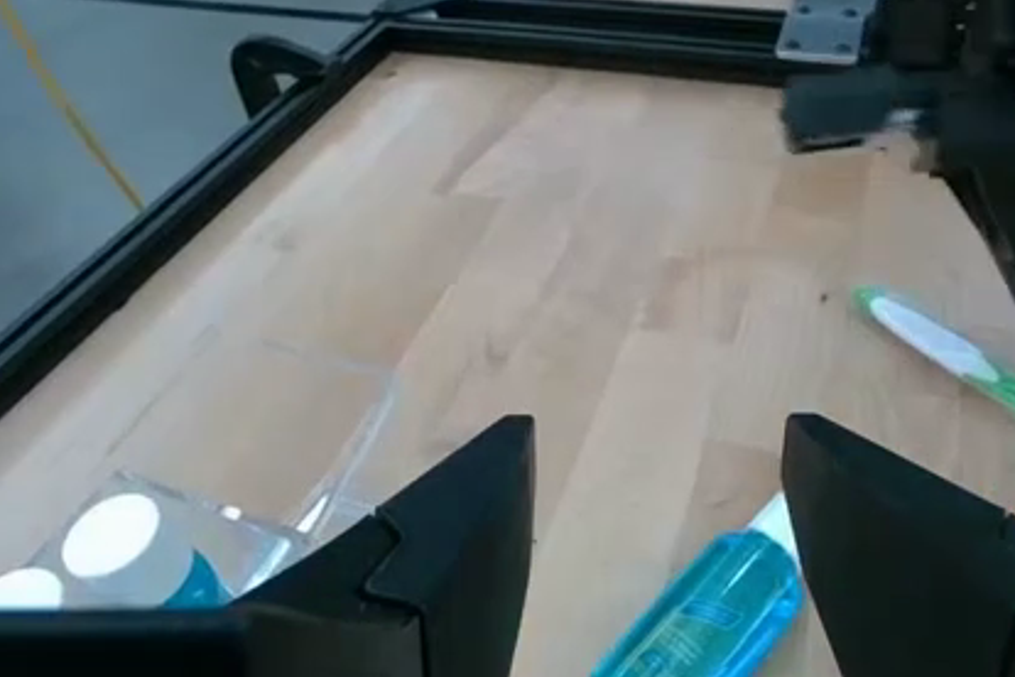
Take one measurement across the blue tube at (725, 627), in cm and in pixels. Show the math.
True span ≈ 3.5 cm
Edges: (674, 581), (763, 661)
Span in the image = √((763 − 674)² + (661 − 581)²) = 120 px
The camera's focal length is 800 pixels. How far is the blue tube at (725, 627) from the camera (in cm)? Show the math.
Distance from the camera = focal length × true span / span in the image = 800 × 3.5 / 120 = 23.3 cm
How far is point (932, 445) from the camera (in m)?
0.299
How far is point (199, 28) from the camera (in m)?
2.669
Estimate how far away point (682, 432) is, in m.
0.313
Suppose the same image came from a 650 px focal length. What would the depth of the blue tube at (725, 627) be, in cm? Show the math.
Distance from the camera = focal length × true span / span in the image = 650 × 3.5 / 120 = 19.0 cm
